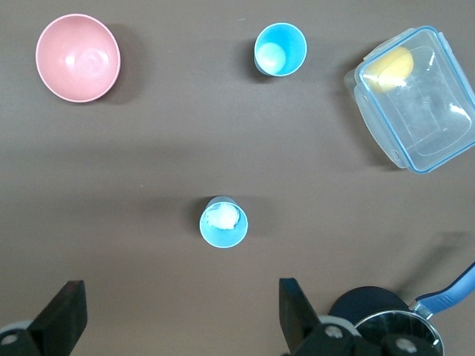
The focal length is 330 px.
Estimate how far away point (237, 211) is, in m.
0.565
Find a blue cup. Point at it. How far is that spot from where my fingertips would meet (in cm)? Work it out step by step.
Where the fingertips would meet: pixel (183, 283), depth ≈ 16.4 cm
Blue cup: pixel (281, 43), depth ≈ 54.6 cm
Forward = object depth - fingertip depth = 54.6 - 16.4 = 38.2 cm
Right of the fingertips ≈ 13.8 cm
Down from the fingertips ≈ -25.9 cm
Distance = sqrt(forward^2 + right^2 + down^2) = sqrt(38.2^2 + 13.8^2 + (-25.9)^2) = 48.2 cm
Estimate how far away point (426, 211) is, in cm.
59.6
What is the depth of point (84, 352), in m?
0.652
